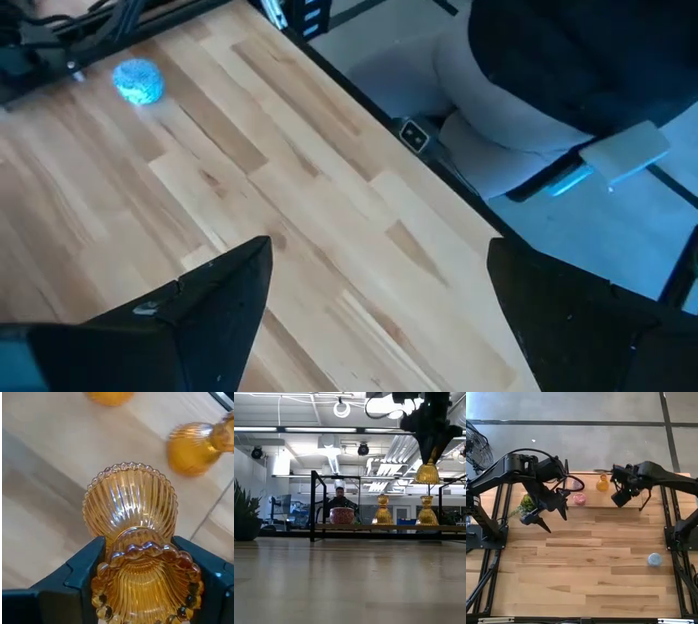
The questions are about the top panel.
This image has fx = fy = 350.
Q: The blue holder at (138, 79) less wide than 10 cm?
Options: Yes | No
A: Yes
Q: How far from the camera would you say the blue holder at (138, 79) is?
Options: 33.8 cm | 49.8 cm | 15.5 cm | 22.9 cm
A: 49.8 cm
